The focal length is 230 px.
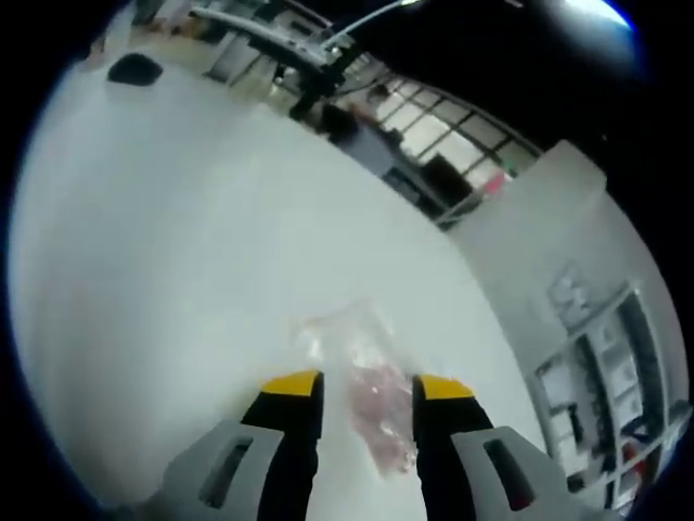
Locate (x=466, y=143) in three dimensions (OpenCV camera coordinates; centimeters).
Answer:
(180.7, -214.0, 325.4)

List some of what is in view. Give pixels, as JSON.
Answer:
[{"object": "table", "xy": [163, 238]}]

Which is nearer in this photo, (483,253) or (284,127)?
(284,127)

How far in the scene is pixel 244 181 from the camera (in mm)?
180

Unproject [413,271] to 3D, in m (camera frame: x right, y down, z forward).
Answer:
(0.081, 0.007, 0.355)

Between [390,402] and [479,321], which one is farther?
[479,321]

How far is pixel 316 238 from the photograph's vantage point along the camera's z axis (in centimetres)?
21.5

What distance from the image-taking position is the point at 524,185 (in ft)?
7.680

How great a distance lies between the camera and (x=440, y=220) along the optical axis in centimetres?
269.1

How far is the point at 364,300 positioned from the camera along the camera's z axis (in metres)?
0.215

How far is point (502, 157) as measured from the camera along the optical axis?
2829 millimetres

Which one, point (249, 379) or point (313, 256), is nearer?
point (249, 379)

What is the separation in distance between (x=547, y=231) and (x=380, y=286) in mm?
3011

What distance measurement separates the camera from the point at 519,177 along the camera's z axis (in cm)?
237.3

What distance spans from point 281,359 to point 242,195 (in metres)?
0.136

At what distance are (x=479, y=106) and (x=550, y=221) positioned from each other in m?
2.451

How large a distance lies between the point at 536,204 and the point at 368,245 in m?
3.067

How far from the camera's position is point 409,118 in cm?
408.1
